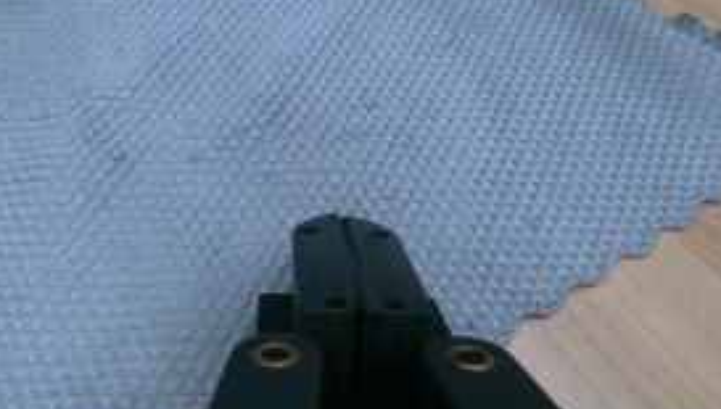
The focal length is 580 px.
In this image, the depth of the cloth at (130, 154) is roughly 0.113 meters.
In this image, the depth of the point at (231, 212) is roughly 0.107 meters.
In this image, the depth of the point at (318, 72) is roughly 0.135 meters.
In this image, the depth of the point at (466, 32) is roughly 0.153 meters.
